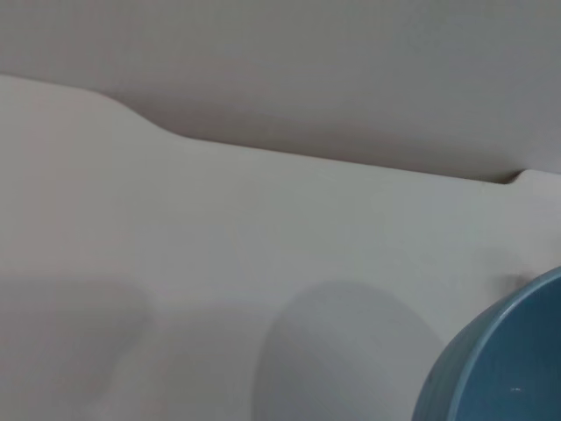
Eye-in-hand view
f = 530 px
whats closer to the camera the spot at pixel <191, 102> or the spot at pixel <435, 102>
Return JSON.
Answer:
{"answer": "spot at pixel <191, 102>"}
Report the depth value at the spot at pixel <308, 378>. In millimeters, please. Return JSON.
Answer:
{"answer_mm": 274}
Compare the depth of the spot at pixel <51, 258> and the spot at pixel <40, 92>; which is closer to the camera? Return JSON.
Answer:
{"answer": "spot at pixel <51, 258>"}
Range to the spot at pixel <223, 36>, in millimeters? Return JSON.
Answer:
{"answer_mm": 292}
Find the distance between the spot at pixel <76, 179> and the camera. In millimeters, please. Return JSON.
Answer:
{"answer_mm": 273}
